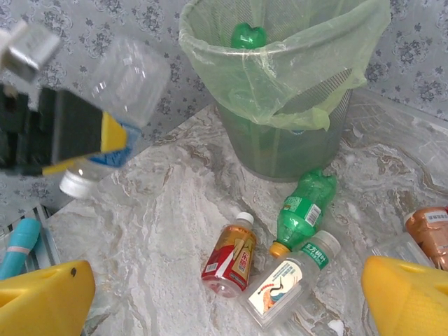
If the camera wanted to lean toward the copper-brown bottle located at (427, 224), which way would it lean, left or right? Right
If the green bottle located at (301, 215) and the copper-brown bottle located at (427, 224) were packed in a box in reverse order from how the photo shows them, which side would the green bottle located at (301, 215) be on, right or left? Right
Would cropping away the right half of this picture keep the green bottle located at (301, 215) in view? No
